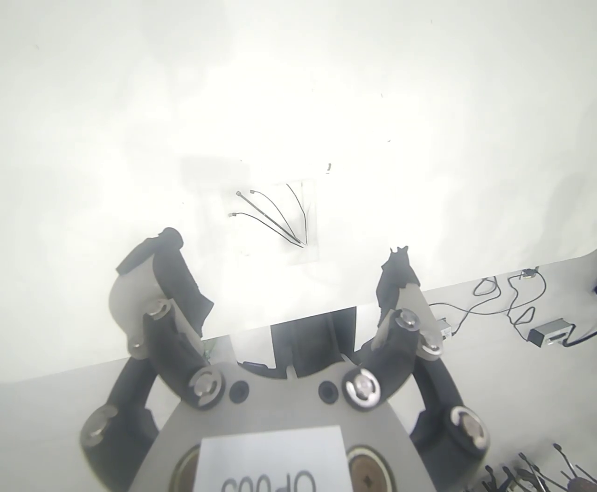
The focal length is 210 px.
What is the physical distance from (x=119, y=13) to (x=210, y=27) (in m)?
0.071

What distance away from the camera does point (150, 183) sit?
0.216m

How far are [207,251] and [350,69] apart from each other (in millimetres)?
249

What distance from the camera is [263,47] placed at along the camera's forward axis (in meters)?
0.193

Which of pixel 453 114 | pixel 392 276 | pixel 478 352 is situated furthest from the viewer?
pixel 478 352

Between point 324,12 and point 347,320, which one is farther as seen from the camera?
point 347,320

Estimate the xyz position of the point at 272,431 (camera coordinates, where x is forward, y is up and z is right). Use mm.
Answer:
(52, -47, -4)

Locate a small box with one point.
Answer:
[551, 331]

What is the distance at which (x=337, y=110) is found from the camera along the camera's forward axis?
0.223 meters

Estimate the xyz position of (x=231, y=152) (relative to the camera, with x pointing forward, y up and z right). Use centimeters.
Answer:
(21.9, 9.7, -5.9)

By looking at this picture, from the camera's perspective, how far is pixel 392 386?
6.4 cm

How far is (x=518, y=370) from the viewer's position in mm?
1737

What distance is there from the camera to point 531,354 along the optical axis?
5.530 feet

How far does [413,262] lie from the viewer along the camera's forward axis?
0.315 metres

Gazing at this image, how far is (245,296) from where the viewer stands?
28.4 cm

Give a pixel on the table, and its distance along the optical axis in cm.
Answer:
(420, 116), 24.0 cm

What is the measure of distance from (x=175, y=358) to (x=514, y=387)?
294.4 centimetres

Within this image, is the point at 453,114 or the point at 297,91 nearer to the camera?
the point at 297,91

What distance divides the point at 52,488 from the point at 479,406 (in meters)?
3.271
